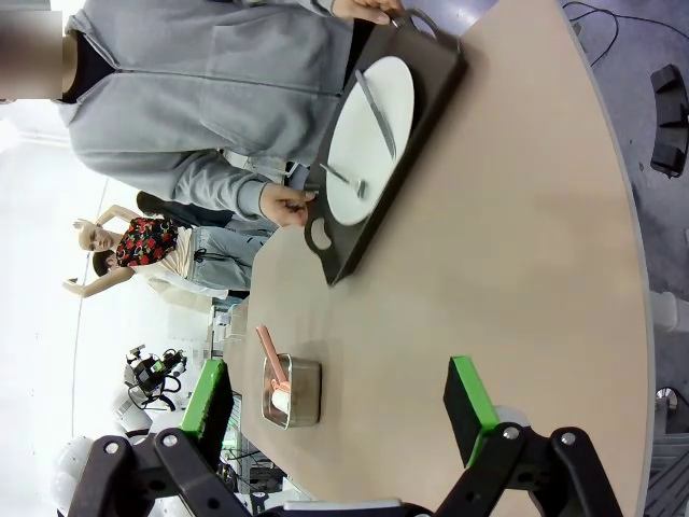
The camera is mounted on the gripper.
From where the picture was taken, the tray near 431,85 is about 0.43 metres away.
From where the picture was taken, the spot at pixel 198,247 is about 1.87 metres away.
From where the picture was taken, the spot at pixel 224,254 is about 1.93 metres away.
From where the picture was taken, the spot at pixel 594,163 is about 0.24 metres away.
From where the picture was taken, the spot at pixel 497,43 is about 0.34 metres away.
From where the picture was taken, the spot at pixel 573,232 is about 0.25 metres away.
